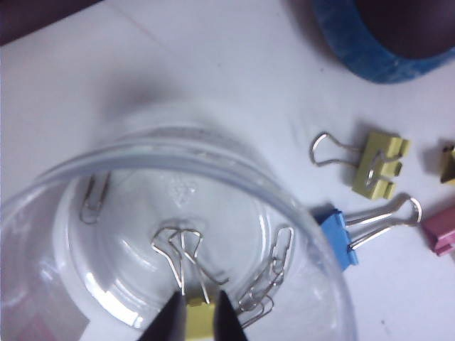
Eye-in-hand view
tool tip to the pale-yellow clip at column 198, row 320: 1.7 in
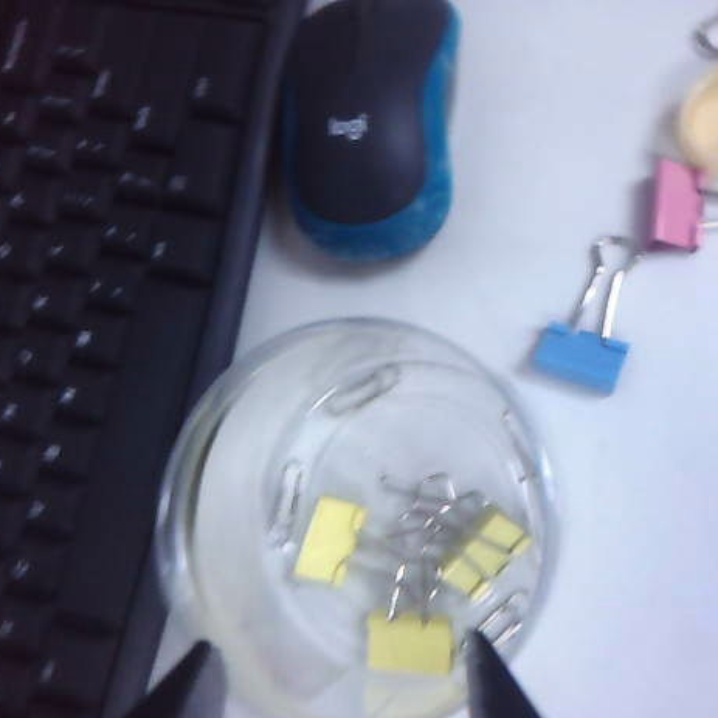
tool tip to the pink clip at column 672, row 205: 6.8 in
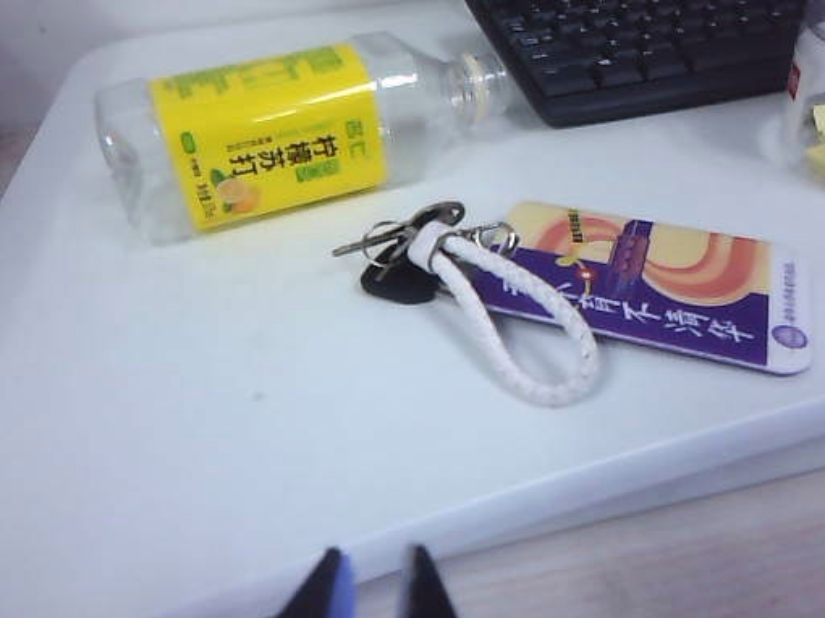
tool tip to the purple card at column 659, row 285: 7.1 in
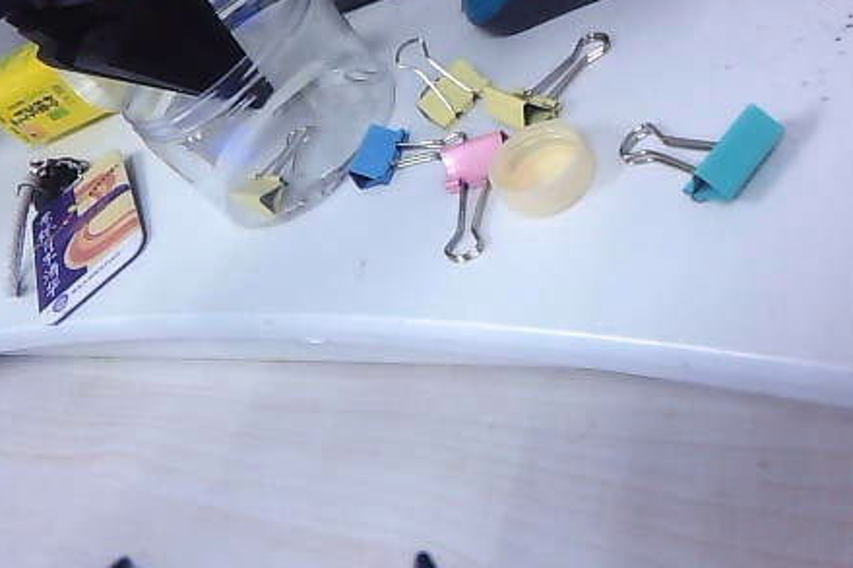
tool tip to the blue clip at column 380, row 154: 10.3 in
